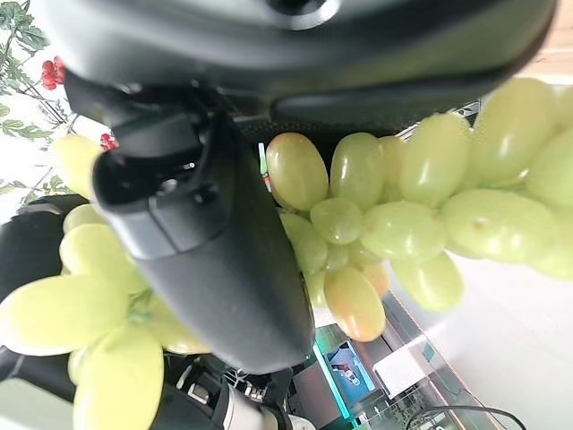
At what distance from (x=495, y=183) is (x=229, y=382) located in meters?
0.193

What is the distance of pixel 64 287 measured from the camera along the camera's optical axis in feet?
0.272

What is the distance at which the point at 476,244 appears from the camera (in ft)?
0.283

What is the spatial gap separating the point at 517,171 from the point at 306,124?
6.9 centimetres

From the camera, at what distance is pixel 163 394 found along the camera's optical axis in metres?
0.144

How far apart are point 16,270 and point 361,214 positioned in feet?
0.419

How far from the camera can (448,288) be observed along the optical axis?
0.329 ft

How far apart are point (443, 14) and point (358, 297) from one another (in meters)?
0.088

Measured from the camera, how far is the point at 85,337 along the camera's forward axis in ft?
0.274

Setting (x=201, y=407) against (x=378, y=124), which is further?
(x=201, y=407)

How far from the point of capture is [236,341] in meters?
0.075

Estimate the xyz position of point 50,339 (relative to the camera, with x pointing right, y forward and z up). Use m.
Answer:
(-0.068, 0.078, -0.034)

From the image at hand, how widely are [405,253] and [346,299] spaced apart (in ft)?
0.094

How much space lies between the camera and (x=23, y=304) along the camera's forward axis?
3.02 inches

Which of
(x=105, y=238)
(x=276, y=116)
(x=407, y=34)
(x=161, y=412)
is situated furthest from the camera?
(x=161, y=412)

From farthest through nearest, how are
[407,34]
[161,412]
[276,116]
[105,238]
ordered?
[161,412] → [105,238] → [276,116] → [407,34]

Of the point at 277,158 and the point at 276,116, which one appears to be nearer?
the point at 276,116

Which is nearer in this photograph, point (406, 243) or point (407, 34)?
point (407, 34)

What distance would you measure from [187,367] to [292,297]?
0.141m

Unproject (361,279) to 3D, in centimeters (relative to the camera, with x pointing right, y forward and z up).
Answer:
(3.0, 10.7, -2.2)

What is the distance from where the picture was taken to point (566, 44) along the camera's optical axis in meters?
0.282

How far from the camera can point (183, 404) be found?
5.80 inches

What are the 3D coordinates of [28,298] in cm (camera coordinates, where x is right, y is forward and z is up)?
(-7.4, 7.8, -2.2)
